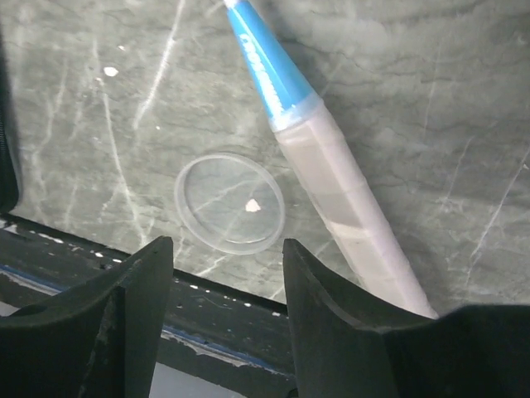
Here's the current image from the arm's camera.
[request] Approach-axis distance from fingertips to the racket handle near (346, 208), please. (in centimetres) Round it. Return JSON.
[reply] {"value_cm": 2}
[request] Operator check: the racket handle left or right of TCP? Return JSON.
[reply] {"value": "right"}
